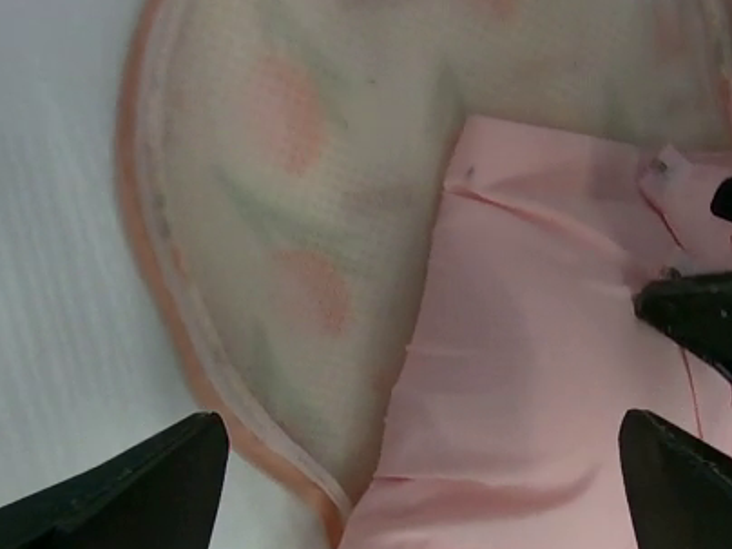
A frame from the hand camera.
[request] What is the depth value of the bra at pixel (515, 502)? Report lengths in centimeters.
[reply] 19.4 cm
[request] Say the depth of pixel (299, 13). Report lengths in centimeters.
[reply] 18.5 cm
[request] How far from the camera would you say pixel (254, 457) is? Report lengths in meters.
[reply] 0.199 m
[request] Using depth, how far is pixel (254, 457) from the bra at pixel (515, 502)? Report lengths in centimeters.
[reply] 7.5 cm
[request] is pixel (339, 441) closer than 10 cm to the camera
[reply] no
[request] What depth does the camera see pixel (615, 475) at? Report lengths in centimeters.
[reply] 20.3 cm
